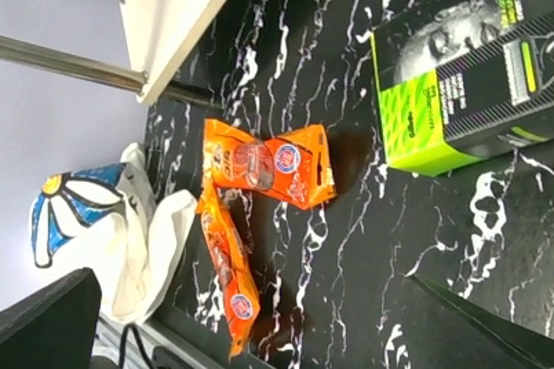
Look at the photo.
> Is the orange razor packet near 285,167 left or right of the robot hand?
My answer: right.
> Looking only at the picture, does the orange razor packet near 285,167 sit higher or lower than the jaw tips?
In the picture, the orange razor packet near 285,167 appears higher than the jaw tips.
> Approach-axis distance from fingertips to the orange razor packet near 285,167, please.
The orange razor packet near 285,167 is 25.9 centimetres ahead.
